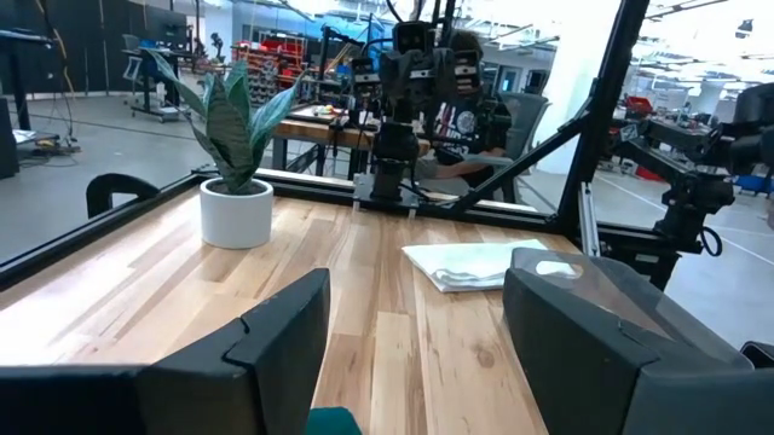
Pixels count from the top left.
> Measure how far the plant is from the gripper's fingertips.
Something like 44.2 centimetres.
